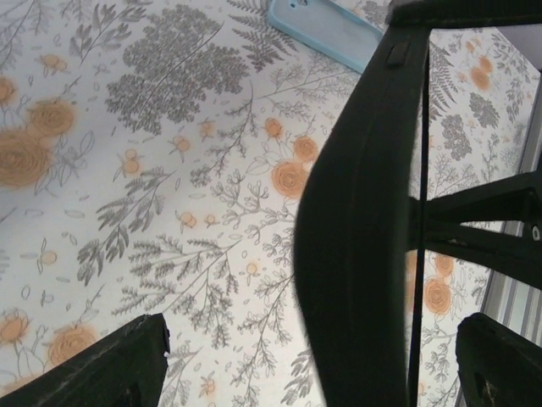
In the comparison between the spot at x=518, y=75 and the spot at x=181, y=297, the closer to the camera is the spot at x=181, y=297.
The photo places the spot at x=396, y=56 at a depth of 8cm.
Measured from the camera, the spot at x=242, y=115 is 36cm away.
